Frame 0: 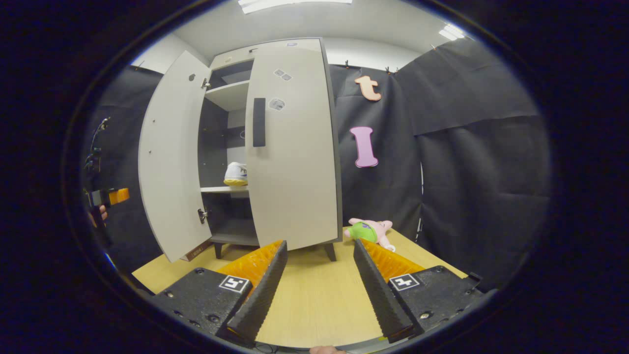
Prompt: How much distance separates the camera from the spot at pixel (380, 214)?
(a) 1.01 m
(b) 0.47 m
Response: a

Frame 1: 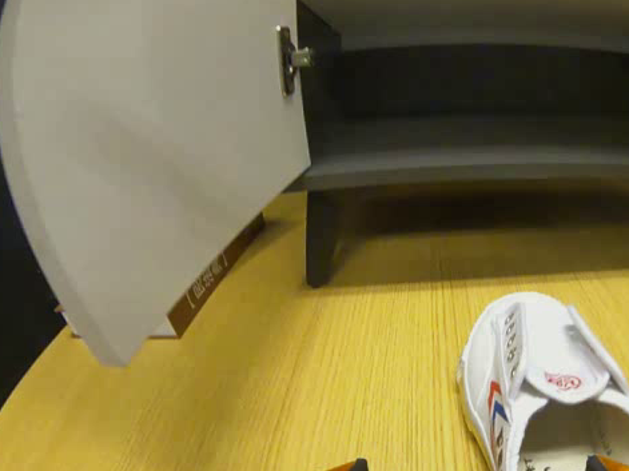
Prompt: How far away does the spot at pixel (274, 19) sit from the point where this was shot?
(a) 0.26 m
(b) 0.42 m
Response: a

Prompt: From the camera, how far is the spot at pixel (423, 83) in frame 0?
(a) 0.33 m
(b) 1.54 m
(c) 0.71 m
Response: c

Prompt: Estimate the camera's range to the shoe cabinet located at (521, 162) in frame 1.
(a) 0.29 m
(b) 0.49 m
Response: a

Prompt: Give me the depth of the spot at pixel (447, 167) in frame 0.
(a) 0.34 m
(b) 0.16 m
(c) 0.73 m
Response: c

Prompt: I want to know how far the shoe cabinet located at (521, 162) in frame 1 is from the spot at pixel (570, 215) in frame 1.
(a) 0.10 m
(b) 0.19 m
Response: b

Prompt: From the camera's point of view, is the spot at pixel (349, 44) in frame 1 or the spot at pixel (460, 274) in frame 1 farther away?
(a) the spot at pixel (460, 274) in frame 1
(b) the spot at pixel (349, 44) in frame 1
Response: b

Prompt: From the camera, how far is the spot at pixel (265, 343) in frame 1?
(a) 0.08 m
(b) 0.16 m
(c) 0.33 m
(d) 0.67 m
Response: c

